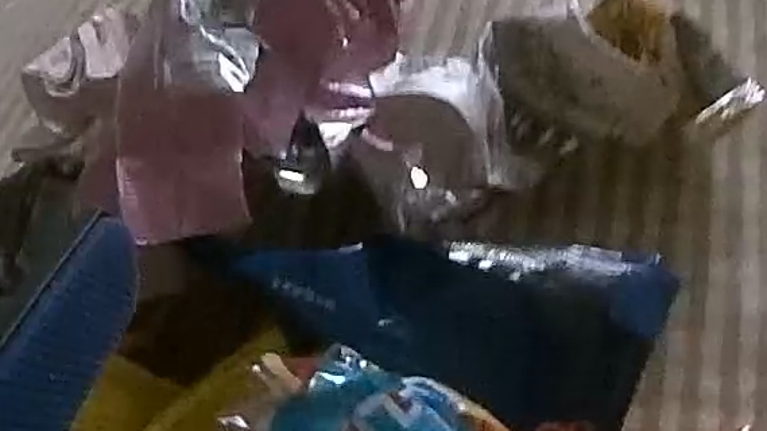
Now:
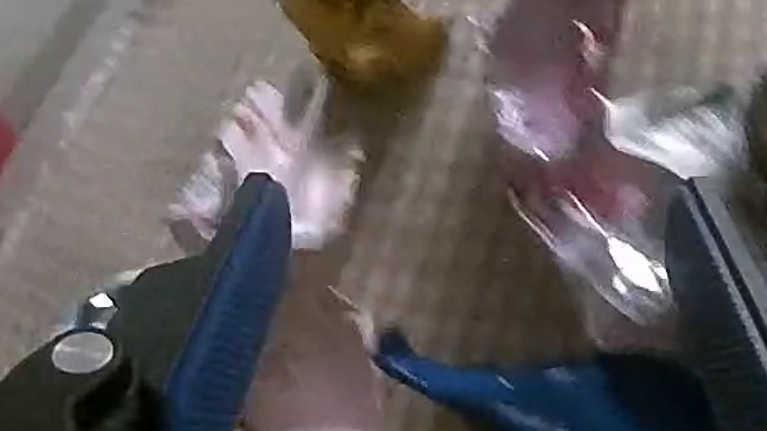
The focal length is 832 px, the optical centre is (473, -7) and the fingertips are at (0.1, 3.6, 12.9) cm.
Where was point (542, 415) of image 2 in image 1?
[313, 287]
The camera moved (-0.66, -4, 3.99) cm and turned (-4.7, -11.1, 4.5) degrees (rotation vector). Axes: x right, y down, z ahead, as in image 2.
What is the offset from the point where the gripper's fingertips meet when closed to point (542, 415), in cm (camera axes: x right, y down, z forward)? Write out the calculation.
Match in image 1: (313, 287)
Lens distortion: too large to triangulate
Depth by eye: about 15.8 cm
Right of the camera: about 1.5 cm
Down from the camera: about 8.9 cm
Offset = (right, down, depth) - fingertips = (1.5, 8.9, 15.8) - (0.1, 3.6, 12.9) = (1.4, 5.3, 2.9) cm
Between the fingers? no
